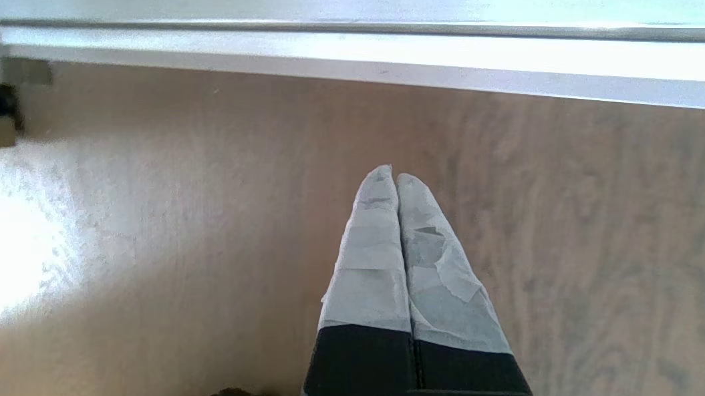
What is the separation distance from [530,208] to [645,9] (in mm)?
156

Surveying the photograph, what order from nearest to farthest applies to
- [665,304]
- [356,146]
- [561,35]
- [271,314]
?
[561,35] → [665,304] → [356,146] → [271,314]

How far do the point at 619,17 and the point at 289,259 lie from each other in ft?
1.150

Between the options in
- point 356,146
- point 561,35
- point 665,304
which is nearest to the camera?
point 561,35

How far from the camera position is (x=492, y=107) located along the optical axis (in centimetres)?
33.0

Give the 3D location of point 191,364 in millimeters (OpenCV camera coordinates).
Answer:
(-226, 234, 597)

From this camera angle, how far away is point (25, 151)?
2.120 ft

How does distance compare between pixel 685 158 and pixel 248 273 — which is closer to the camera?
pixel 685 158

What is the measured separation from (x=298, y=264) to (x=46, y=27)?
1.225 ft

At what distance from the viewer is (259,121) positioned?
17.08 inches

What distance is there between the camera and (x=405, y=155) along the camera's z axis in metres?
0.371

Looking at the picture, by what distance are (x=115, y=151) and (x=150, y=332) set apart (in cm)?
26.9

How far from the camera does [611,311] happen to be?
325 millimetres

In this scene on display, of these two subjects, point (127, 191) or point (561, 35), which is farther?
point (127, 191)

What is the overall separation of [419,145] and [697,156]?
0.190m

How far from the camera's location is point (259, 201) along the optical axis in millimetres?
459

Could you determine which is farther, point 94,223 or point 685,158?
point 94,223

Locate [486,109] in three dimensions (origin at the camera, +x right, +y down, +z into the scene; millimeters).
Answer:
(103, -68, 332)

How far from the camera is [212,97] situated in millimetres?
455

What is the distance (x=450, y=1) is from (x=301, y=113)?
0.186 metres

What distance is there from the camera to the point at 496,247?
0.354 metres

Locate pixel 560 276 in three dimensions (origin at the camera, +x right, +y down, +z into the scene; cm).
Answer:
(16.4, 6.2, 33.6)

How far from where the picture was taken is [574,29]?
238 millimetres
